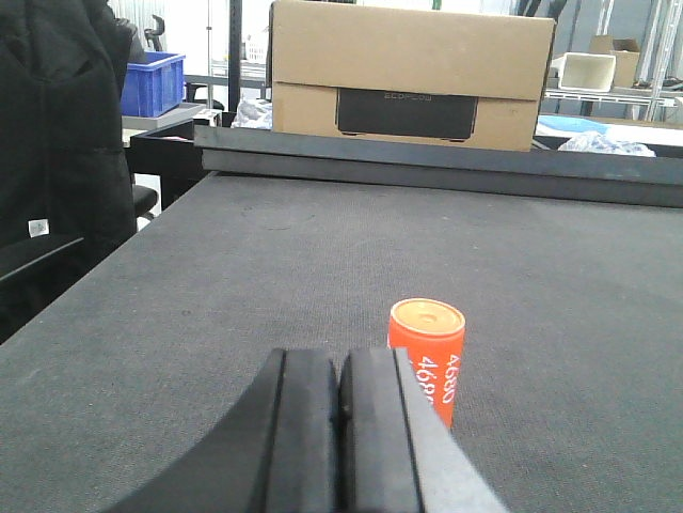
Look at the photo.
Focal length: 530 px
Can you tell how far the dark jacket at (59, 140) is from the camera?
About 91.2cm.
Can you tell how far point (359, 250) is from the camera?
About 62.5cm.
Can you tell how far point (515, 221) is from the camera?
About 77.6cm.
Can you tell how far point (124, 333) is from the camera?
About 42.3cm.
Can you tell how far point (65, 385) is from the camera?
About 35.9cm.
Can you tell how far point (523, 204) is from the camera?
About 86.8cm.
